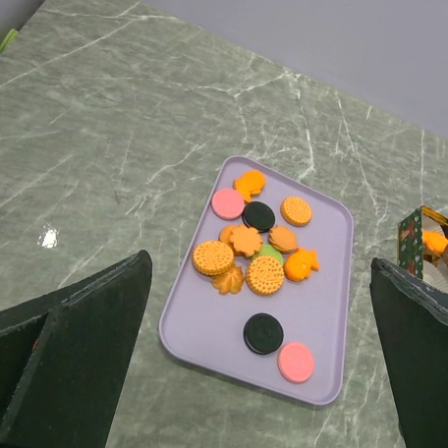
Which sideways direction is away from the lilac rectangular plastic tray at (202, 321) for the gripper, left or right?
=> right
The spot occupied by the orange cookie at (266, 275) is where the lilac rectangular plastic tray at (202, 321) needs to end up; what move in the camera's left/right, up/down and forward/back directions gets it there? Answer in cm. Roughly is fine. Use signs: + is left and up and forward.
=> -7, 4, 5
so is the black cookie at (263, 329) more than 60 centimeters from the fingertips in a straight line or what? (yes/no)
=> No
